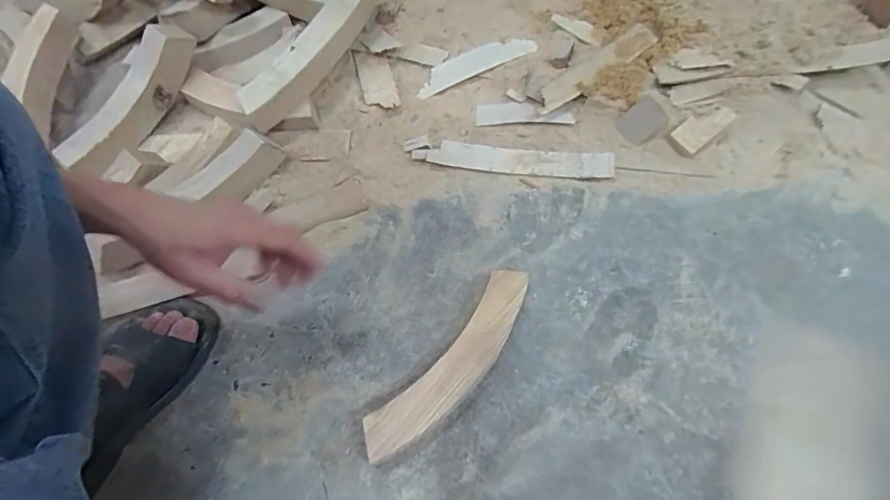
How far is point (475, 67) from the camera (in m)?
0.70
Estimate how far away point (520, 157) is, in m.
0.63
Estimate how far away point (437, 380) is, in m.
0.48
